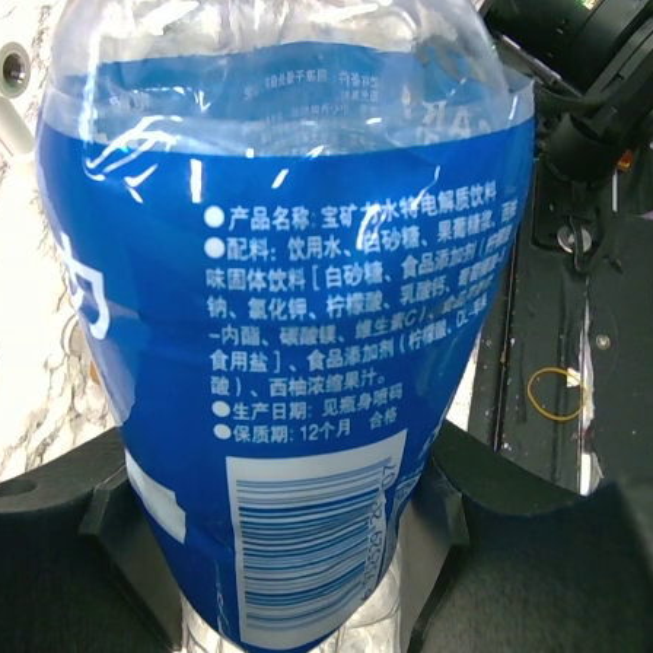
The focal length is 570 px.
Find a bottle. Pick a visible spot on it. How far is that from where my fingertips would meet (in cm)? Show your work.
Where the fingertips would meet: pixel (296, 382), depth ~ 14.9 cm
Bottle: pixel (283, 142), depth ~ 5.4 cm
Ahead = object depth - fingertip depth = 5.4 - 14.9 = -9.5 cm
Right of the fingertips ~ 0.3 cm
Down from the fingertips ~ -3.5 cm
Distance = sqrt(ahead**2 + right**2 + down**2) = sqrt((-9.5)**2 + 0.3**2 + (-3.5)**2) = 10.1 cm
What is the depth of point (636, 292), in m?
0.494
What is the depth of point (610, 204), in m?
0.531
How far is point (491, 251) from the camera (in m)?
0.065
